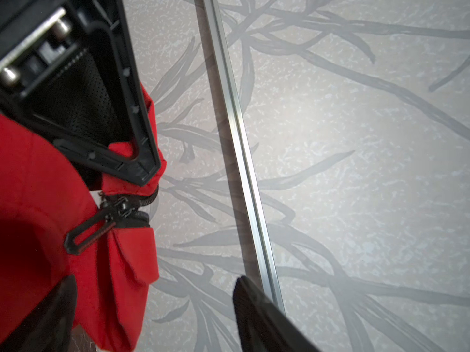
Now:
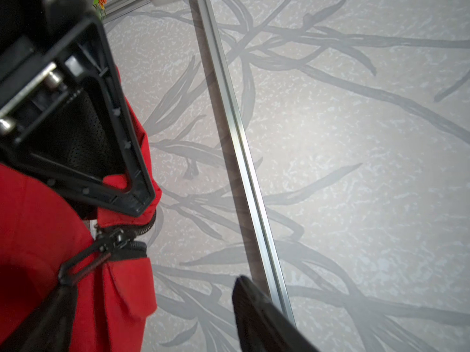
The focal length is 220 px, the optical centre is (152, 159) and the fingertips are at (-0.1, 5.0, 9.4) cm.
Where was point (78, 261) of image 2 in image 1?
[83, 230]
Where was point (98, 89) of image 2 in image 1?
[108, 44]
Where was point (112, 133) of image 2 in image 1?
[120, 96]
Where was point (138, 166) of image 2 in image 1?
[144, 133]
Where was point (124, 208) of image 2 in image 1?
[130, 176]
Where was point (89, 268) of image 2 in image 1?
[95, 237]
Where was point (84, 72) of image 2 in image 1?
[94, 22]
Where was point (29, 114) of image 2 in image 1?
[34, 67]
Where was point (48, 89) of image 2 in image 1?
[55, 40]
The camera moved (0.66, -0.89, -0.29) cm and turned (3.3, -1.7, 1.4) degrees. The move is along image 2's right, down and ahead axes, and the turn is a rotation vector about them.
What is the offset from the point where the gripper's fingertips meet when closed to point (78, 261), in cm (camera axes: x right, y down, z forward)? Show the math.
Match in image 1: (83, 230)
Lens distortion: small, but non-square pixels can throw off triangulation
Depth ≈ 8.9 cm
Right of the camera ≈ -3.0 cm
Down from the camera ≈ 3.9 cm
From the fingertips = (right, down, depth) − fingertips = (-3.0, 3.9, 8.9) − (-0.1, 5.0, 9.4) = (-2.9, -1.1, -0.5) cm
If I closed now, would that point be between the fingertips? maybe
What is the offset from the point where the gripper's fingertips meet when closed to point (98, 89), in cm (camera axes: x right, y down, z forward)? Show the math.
Match in image 1: (108, 44)
Lens distortion: small
Corrected for the turn = (108, 44) rotated by (-3.3, 1.7, -1.4) degrees = (113, 61)
Shift in y = 61 − 89 = -28 px
Pixels from centre = 61 − 159 = -98 px
Depth = (focal length × move down − pixels from centre × move ahead) / shift = (220 × (-0.89) − (-98) × (-0.29)) / (-28) = (-195.8 − 28.42) / (-28) = -224.22 / (-28) = 8.0 cm
Right of the camera = (x − centre x) × depth / focal length = (98 − 152) × 8.0 / 220 = -2.0 cm
Down from the camera = (y − centre y) × depth / focal length = (89 − 159) × 8.0 / 220 = -2.5 cm
From the fingertips = (right, down, depth) − fingertips = (-2.0, -2.5, 8.0) − (-0.1, 5.0, 9.4) = (-1.9, -7.5, -1.4) cm
If I closed now, would that point be between the fingertips? no
